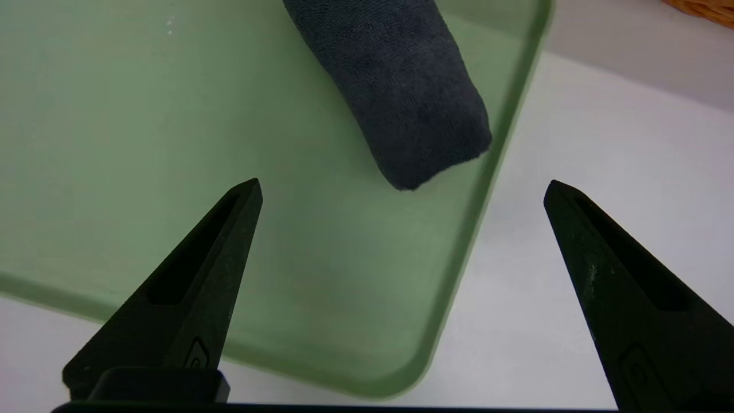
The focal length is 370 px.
Point (550, 272) farther than point (319, 48) by? (Unit: centimetres) -> About 5.0 centimetres.
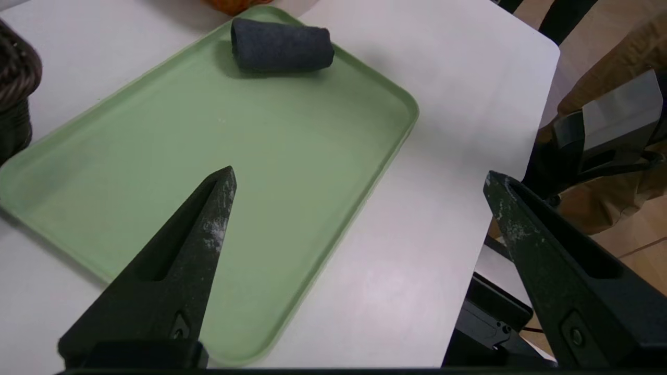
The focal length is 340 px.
Point (596, 35) farther than point (566, 149) by? (Unit: centimetres) -> About 166.5 centimetres.
